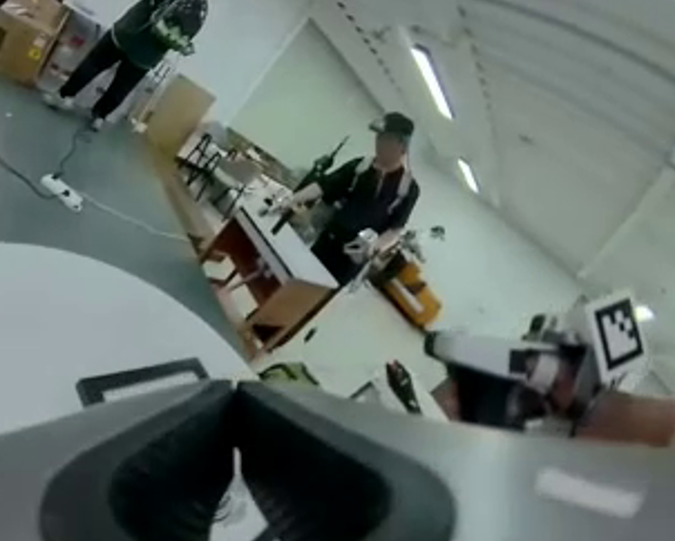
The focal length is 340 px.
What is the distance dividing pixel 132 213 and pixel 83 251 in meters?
0.58

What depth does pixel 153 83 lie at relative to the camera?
2457 mm

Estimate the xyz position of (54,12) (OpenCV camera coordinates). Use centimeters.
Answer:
(-206.1, -198.9, 147.5)

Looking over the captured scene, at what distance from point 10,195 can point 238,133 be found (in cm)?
331.0

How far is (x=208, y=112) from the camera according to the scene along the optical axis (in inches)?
134.44

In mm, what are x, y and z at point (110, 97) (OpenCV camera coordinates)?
(-1654, -1300, 1901)

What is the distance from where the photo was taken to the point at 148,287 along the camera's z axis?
0.41 m

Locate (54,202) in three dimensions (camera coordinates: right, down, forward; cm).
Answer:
(-129.3, -28.4, 116.6)

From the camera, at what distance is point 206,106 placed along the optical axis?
3.28 meters

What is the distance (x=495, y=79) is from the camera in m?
2.86

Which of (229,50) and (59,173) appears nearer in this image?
(59,173)

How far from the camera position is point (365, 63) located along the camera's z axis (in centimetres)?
430.5

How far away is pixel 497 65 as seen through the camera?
8.672 ft

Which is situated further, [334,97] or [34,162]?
[334,97]

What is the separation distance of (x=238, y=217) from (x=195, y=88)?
228.8cm

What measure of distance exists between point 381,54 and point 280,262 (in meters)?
3.85

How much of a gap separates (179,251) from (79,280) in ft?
5.20

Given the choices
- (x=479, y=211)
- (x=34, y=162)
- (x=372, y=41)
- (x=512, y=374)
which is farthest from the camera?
(x=479, y=211)

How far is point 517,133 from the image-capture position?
3.45 m

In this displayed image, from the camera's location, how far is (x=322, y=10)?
3.38 meters

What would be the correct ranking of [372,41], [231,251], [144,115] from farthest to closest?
[372,41], [144,115], [231,251]

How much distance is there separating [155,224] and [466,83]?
3360 mm

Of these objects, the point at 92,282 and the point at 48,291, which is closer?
the point at 48,291
